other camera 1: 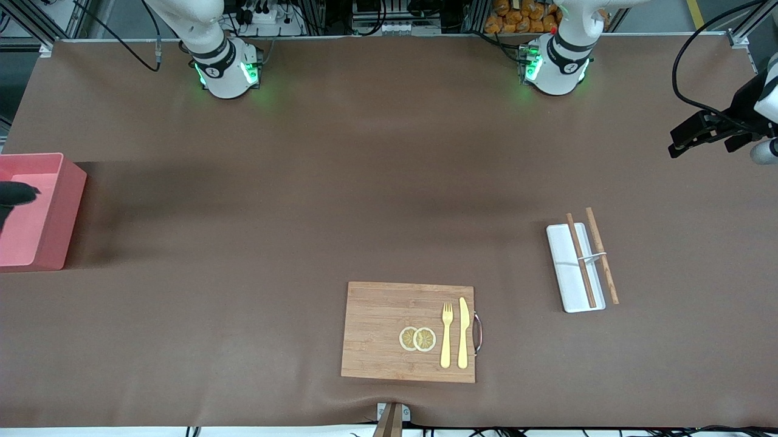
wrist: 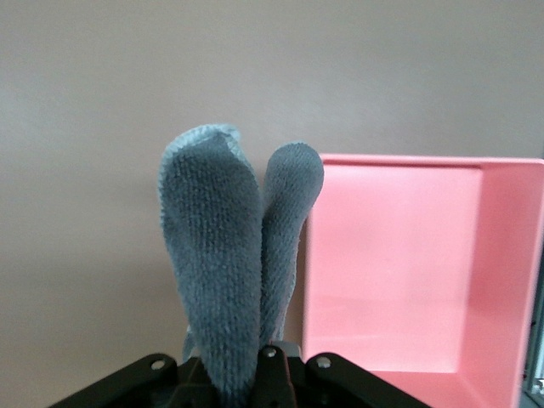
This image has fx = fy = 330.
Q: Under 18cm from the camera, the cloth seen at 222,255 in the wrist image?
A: yes
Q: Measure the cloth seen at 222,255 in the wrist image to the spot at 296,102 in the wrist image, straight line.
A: around 35.0cm
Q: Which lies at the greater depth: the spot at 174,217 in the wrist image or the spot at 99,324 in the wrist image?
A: the spot at 99,324 in the wrist image
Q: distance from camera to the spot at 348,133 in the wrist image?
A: around 42.4cm
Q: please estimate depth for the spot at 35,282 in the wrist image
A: around 46.9cm
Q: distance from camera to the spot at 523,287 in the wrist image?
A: around 37.0cm
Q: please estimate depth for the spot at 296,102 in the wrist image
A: around 42.0cm
